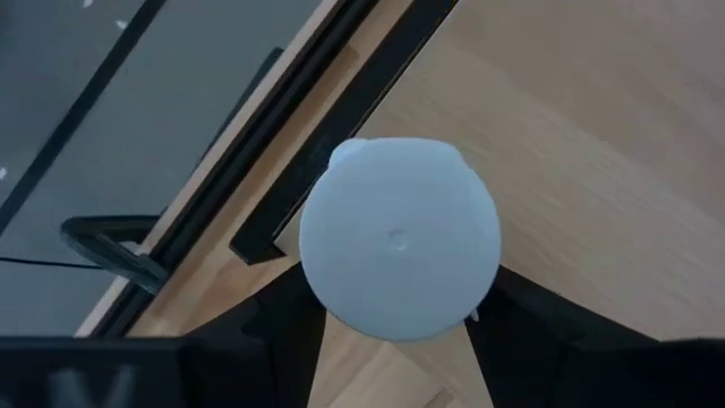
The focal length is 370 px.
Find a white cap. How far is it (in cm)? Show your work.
Location: (401, 231)
Edges: (399, 138), (399, 340)
Size in the image = 340 - 138 = 202 px
Real size ~ 3.8 cm
Distance = focal length * real size / size in the image = 370 * 3.8 / 202 = 7.0 cm
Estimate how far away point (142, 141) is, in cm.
125.2
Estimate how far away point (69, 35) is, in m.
1.296
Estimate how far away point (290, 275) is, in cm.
8.5
